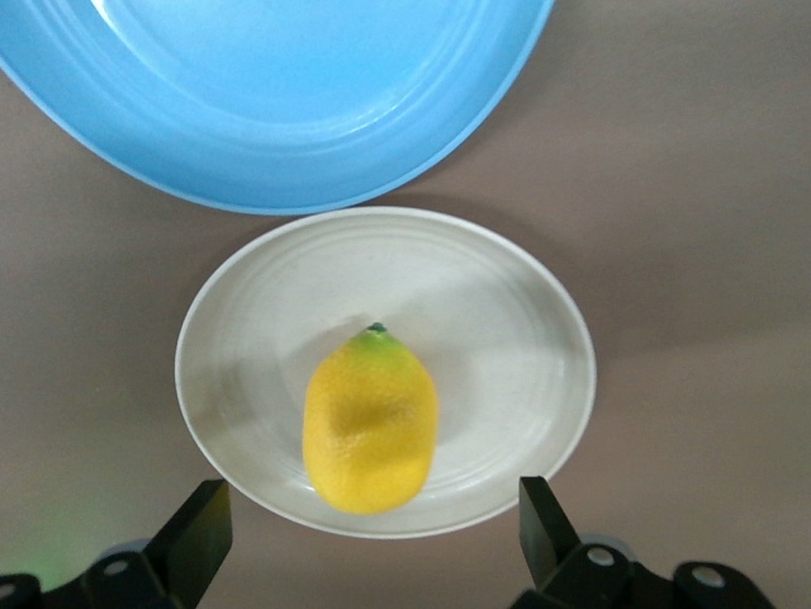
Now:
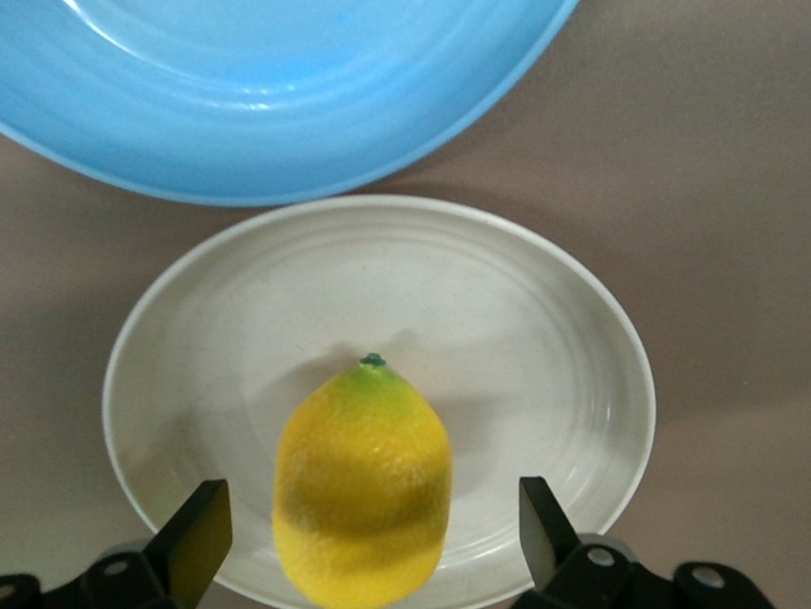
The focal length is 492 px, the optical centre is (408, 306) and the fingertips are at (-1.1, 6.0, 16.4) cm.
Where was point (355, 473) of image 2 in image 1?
[363, 409]
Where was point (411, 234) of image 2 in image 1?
[406, 232]
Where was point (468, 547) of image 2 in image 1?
[454, 481]
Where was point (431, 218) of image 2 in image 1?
[421, 222]
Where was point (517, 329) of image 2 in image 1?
[489, 304]
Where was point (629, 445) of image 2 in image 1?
[577, 395]
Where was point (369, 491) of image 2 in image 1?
[374, 422]
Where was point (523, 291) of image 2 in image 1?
[494, 275]
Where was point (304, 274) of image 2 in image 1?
[325, 263]
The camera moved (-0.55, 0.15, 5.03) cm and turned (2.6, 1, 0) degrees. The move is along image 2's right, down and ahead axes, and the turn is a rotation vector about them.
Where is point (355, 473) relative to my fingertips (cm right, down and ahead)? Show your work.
Same point in image 1: (363, 409)
Lens distortion: small
Without the rotation = (363, 409) rotated by (-2.6, -1, 0) degrees = (354, 433)
Disparity in y = 433 − 473 = -40 px
Pixels from centre = 433 − 306 = 127 px
Depth = (focal length × move down − pixels from centre × move ahead) ÷ disparity = (492 × 0.15 − 127 × 5.03) ÷ (-40) = (73.8 − 638.81) ÷ (-40) = -565.01 ÷ (-40) = 14.1 cm
Right of the camera = (x − centre x) × depth ÷ focal length = (355 − 408) × 14.1 ÷ 492 = -1.5 cm
Down from the camera = (y − centre y) × depth ÷ focal length = (473 − 306) × 14.1 ÷ 492 = 4.8 cm
From the fingertips = (right, down, depth) − fingertips = (-1.5, 4.8, 14.1) − (-1.1, 6.0, 16.4) = (-0.4, -1.2, -2.3) cm
Between the fingers? maybe
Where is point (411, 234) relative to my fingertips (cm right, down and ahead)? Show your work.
Same point in image 1: (406, 232)
Lens distortion: small
Without the rotation = (406, 232) rotated by (-2.6, -1, 0) degrees = (397, 255)
Disparity in y = 255 − 234 = 21 px
Pixels from centre = 255 − 306 = -51 px
Depth = (focal length × move down − pixels from centre × move ahead) ÷ disparity = (492 × 0.15 − (-51) × 5.03) ÷ 21 = (73.8 − (-256.53)) ÷ 21 = 330.33 ÷ 21 = 15.7 cm
Right of the camera = (x − centre x) × depth ÷ focal length = (411 − 408) × 15.7 ÷ 492 = 0.1 cm
Down from the camera = (y − centre y) × depth ÷ focal length = (234 − 306) × 15.7 ÷ 492 = -2.3 cm
From the fingertips = (right, down, depth) − fingertips = (0.1, -2.3, 15.7) − (-1.1, 6.0, 16.4) = (1.2, -8.3, -0.7) cm
Between the fingers? no
